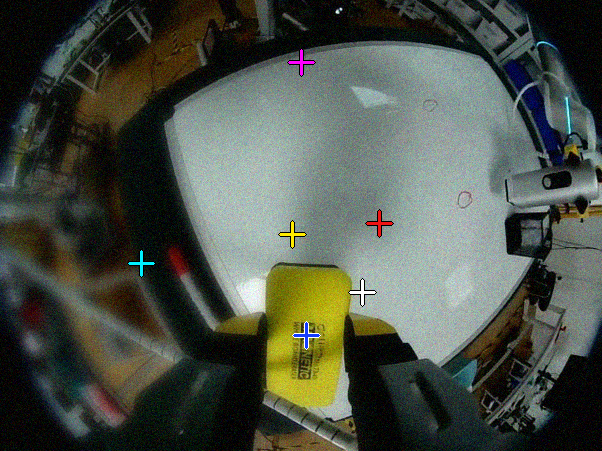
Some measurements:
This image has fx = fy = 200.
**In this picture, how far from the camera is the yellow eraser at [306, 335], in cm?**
about 9.7 cm

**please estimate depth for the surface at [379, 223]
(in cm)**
about 22.4 cm

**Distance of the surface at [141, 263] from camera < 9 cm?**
no

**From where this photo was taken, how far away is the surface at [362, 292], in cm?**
about 22.5 cm

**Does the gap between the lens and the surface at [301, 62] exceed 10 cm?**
yes

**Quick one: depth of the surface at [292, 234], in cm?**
about 22.2 cm

